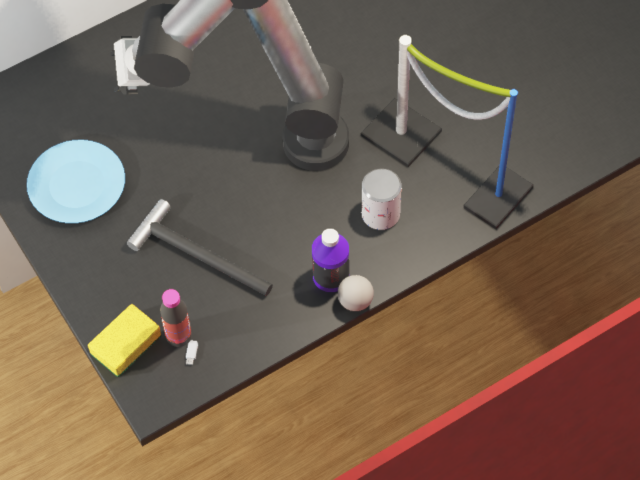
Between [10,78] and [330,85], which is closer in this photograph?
[330,85]

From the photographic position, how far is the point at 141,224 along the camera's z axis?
309.9 cm

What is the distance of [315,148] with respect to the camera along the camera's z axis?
3158 mm

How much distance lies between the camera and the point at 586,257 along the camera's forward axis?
3985mm

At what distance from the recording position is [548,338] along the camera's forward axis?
3.876 meters

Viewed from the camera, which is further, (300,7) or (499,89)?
(300,7)

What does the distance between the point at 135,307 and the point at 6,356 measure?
98.6 cm

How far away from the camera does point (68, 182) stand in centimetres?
317.3

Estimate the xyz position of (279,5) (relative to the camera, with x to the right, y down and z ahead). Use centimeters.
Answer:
(-7.0, -40.8, 281.6)

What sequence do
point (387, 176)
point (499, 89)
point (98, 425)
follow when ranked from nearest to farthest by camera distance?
point (499, 89), point (387, 176), point (98, 425)

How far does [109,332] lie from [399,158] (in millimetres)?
667

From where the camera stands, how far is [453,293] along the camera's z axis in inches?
155.18

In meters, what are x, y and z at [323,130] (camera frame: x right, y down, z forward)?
(0.007, -0.208, 3.071)

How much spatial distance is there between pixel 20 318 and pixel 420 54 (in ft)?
4.701

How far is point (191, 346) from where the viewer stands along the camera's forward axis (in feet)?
9.790

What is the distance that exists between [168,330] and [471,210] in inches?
24.89

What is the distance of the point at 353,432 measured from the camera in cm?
376.3

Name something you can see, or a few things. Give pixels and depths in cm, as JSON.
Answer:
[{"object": "can", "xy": [381, 199], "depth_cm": 301.6}, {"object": "bottle", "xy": [330, 260], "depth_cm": 295.0}]
